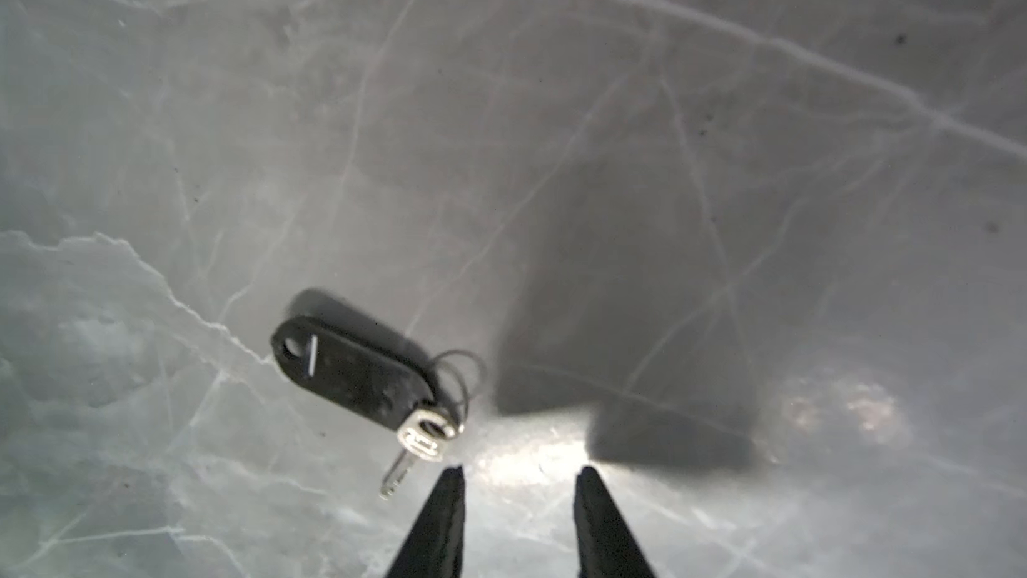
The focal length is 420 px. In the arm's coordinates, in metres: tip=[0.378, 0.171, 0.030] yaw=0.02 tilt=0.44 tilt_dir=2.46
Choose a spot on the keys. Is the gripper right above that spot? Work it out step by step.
Keys: pixel (355, 371)
Going straight down, the gripper lands at: (530, 446)
Gap right in the picture ≈ -0.049 m
Gap up in the picture ≈ 0.015 m
Picture right, in the arm's axes = (cos(yaw), sin(yaw)) = (cos(0.02), sin(0.02)) = (1.000, 0.020)
Picture up, in the arm's axes = (-sin(yaw), cos(yaw)) = (-0.020, 1.000)
Move = gap right × picture right + gap up × picture up = -0.049 × (1.000, 0.020) + 0.015 × (-0.020, 1.000) = (-0.049, 0.014) m
New position = tip + move = (0.378, 0.171) + (-0.049, 0.014) = (0.329, 0.185) m
Distance to move = √((-0.049)² + 0.014²) = 0.051 m
Lined up (within 0.02 m)? 0.051 ≥ 0.02, so no
